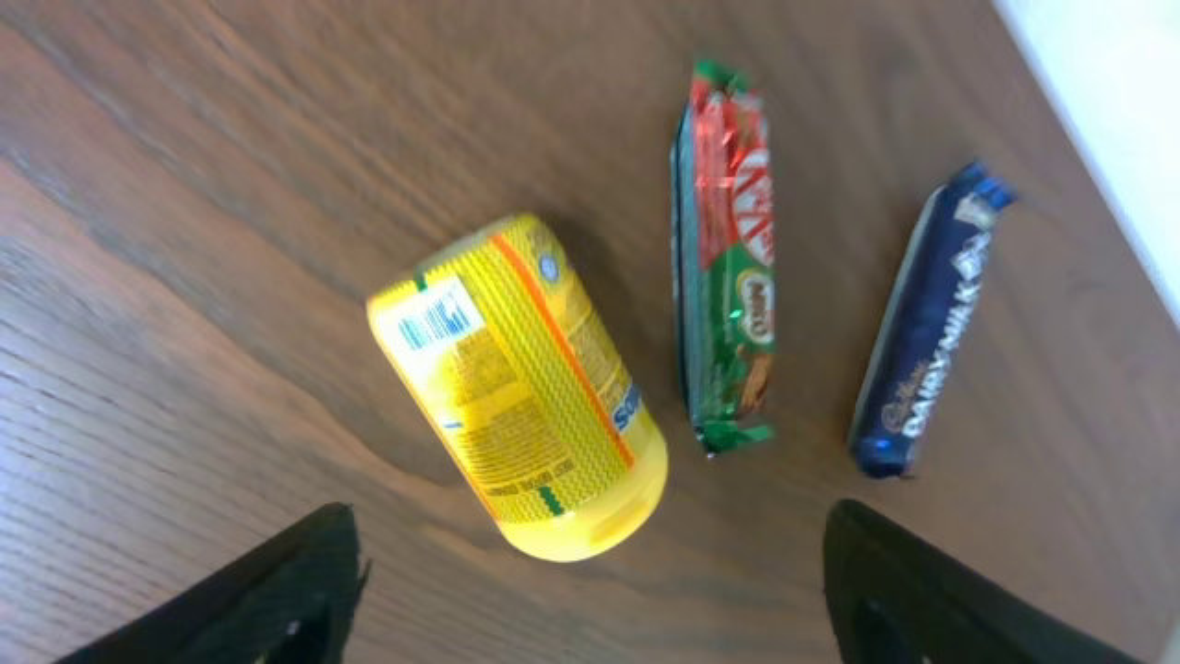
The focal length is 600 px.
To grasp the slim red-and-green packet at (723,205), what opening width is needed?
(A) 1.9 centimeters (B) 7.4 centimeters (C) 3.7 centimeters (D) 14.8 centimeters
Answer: C
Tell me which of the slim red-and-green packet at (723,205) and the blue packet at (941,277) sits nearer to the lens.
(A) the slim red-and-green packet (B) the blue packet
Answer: A
